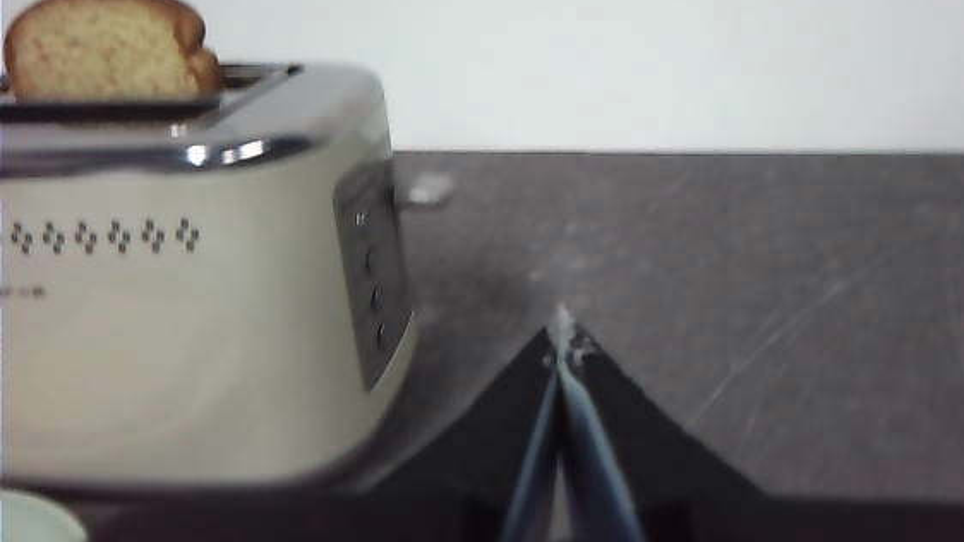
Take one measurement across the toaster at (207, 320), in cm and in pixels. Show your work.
Actual span ≈ 17.4 cm
Endpoints: (205, 98), (210, 484)
Span in pixels = √((210 − 205)² + (484 − 98)²) = 386 px
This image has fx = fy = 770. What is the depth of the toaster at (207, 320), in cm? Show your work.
Depth = focal length × actual span ÷ span in pixels = 770 × 17.4 ÷ 386 = 34.7 cm
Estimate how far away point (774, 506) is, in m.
0.059
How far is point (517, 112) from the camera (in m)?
0.793
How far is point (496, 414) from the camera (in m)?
0.097
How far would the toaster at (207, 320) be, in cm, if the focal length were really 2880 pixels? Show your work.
Depth = focal length × actual span ÷ span in pixels = 2880 × 17.4 ÷ 386 = 129.8 cm
